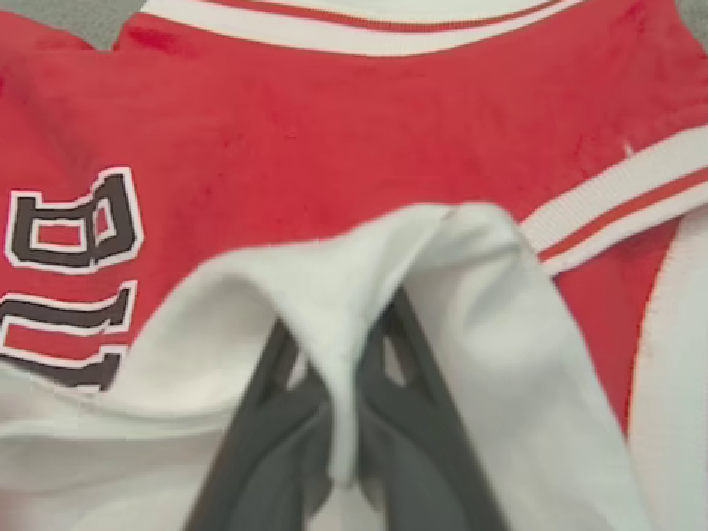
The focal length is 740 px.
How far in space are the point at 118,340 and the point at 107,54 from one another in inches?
3.79

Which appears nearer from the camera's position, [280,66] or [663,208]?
[663,208]

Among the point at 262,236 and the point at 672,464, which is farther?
the point at 262,236

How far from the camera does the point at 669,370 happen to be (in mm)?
146

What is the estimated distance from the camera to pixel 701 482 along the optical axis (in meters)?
0.134

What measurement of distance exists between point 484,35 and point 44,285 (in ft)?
0.450

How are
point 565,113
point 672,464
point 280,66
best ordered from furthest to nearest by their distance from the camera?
point 280,66 → point 565,113 → point 672,464

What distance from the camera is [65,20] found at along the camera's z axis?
27.5 centimetres

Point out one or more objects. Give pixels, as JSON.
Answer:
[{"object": "white sleeve", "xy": [334, 297]}]

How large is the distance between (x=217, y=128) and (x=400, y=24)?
0.201 feet

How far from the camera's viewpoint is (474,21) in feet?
0.681

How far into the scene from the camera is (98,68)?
21.7 cm

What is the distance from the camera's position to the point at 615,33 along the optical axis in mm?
184

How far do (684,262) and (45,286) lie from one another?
15.6 cm

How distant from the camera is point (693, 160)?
0.516ft

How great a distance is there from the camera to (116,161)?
0.637 feet

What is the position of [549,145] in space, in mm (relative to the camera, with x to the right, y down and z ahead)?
(46, -28, 175)

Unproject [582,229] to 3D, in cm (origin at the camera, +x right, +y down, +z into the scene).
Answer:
(4.8, -0.8, 16.0)
